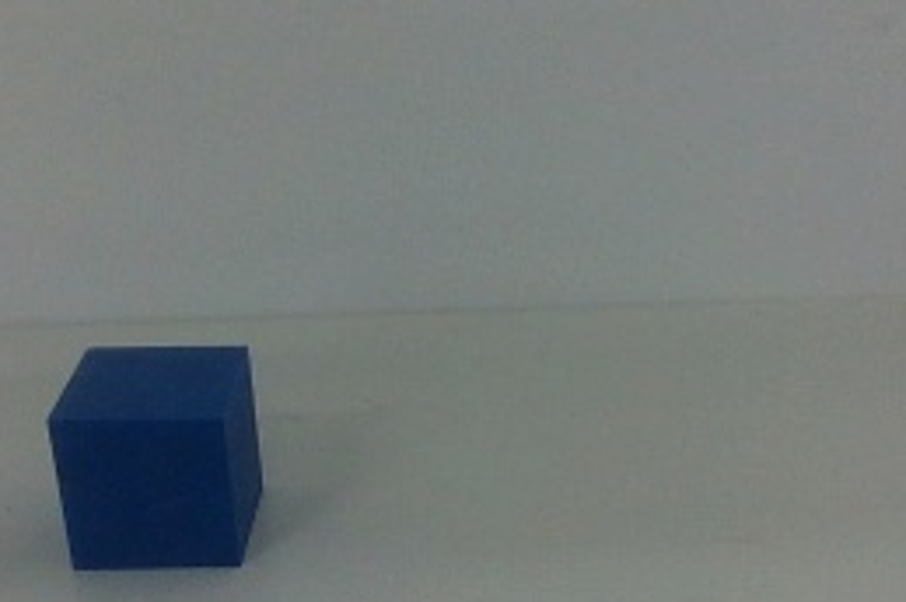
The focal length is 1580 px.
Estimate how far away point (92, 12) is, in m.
0.602
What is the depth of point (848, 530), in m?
0.483
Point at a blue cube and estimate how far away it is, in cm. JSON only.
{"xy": [155, 439], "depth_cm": 45.6}
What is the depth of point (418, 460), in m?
0.537
